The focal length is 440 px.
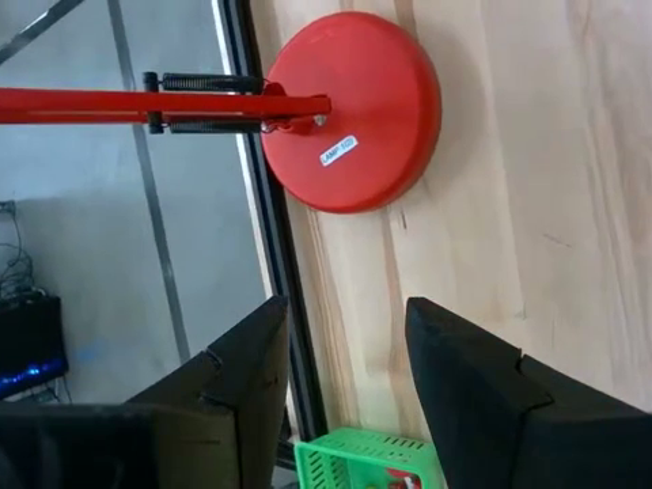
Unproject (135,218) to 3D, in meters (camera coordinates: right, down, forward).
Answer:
(-0.836, -0.116, 1.898)

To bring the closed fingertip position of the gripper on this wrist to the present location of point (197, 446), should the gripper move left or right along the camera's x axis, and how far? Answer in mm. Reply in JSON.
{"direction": "left", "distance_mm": 19}

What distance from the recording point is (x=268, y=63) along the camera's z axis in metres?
0.383

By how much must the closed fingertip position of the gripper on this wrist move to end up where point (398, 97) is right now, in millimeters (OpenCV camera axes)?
(42, -120, 189)

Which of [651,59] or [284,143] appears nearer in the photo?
[651,59]

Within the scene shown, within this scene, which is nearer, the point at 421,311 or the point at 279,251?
the point at 421,311

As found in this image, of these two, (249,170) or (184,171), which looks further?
(184,171)

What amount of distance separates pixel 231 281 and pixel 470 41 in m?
1.455

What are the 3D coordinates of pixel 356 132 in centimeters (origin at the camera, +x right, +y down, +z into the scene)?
(2.2, -8.1, 31.9)

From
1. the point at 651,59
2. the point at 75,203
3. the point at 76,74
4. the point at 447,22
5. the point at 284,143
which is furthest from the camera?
the point at 75,203

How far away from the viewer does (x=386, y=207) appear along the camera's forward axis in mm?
345

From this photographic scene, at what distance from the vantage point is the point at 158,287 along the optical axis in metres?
1.891

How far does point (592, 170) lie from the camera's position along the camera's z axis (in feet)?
0.881

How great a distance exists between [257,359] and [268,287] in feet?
1.100

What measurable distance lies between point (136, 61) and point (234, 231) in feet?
2.678

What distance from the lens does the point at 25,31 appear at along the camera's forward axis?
2.165 meters

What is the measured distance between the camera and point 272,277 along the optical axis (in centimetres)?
39.9

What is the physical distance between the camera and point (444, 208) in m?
0.321

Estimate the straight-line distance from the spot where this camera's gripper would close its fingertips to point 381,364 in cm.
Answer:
27.6

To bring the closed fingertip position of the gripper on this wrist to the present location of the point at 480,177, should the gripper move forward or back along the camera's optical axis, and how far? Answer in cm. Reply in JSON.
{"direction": "forward", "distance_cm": 19.5}

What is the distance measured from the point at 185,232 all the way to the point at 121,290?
575 mm

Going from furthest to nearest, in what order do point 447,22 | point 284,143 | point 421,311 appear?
point 284,143, point 447,22, point 421,311

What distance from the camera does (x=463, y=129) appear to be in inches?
12.00

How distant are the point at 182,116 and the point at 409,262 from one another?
0.195 metres

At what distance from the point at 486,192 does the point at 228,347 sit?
265 millimetres

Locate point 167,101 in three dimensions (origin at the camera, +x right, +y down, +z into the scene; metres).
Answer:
(-0.085, -0.077, 0.234)

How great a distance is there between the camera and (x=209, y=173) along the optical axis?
1612 mm
